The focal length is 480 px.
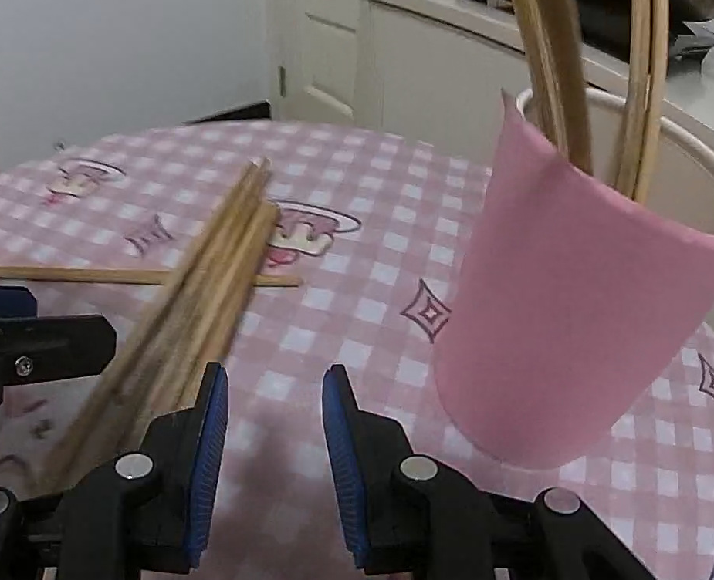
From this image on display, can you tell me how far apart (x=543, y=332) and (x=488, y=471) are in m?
0.064

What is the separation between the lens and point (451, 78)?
44.1 cm

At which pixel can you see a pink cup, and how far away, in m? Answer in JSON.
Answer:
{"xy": [576, 313], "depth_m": 0.110}

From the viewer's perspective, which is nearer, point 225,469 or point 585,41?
point 225,469

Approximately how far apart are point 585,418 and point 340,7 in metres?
1.345

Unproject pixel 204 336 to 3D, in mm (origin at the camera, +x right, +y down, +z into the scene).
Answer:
(-59, 19, 179)

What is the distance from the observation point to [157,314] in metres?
0.187

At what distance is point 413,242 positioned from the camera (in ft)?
0.786

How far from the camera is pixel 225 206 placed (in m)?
0.237

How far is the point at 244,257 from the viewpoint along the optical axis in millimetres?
214

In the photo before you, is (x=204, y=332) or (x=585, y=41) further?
(x=585, y=41)

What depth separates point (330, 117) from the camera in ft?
4.793

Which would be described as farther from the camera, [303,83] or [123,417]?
[303,83]

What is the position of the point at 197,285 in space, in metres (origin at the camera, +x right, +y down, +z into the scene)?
(-0.069, -0.002, 0.199)

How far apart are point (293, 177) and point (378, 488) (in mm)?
222

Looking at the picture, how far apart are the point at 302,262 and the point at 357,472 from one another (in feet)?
0.488

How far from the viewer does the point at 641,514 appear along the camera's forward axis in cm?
14.4

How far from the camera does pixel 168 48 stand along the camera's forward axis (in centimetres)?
131.5
